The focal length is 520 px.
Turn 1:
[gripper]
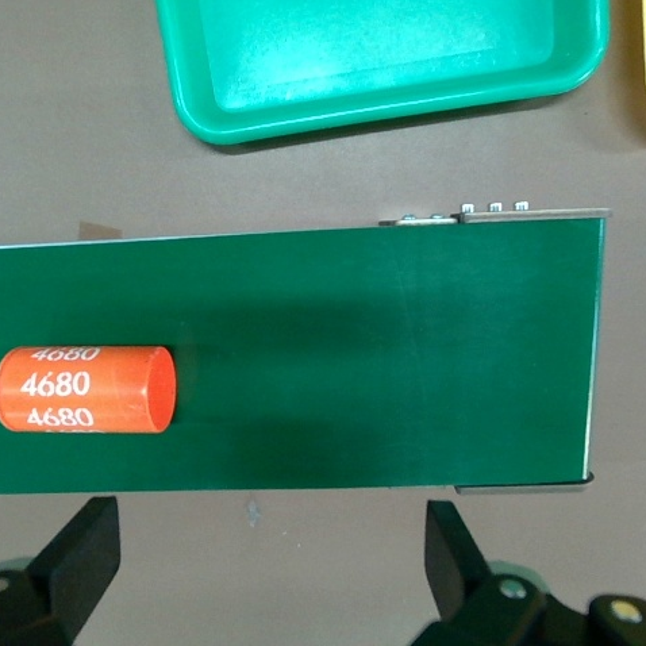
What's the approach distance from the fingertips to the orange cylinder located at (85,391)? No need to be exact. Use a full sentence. For the fingertips to be even with the orange cylinder located at (85,391), the arm must advance 0.11 metres.
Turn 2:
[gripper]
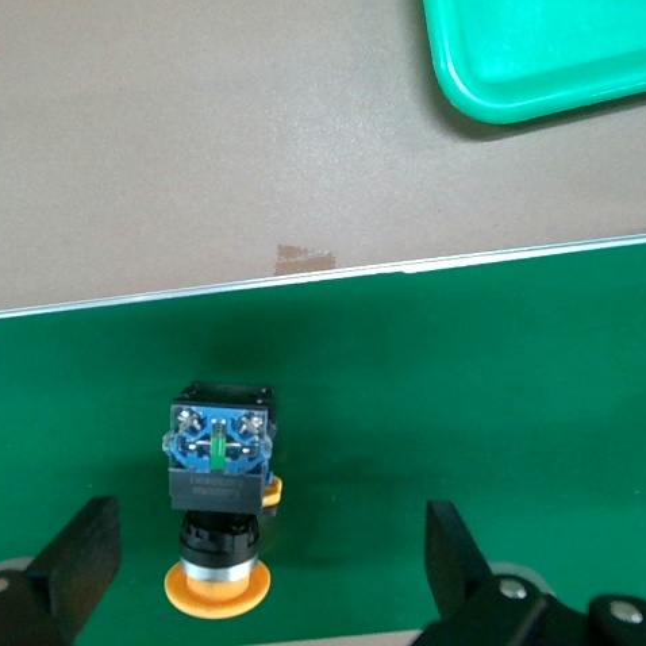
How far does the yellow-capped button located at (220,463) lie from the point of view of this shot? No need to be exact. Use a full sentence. The estimated depth of the yellow-capped button located at (220,463) from the camera is 0.16 metres.
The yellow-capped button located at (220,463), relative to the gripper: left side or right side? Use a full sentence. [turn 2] With respect to the fingers, the yellow-capped button located at (220,463) is located on the left.
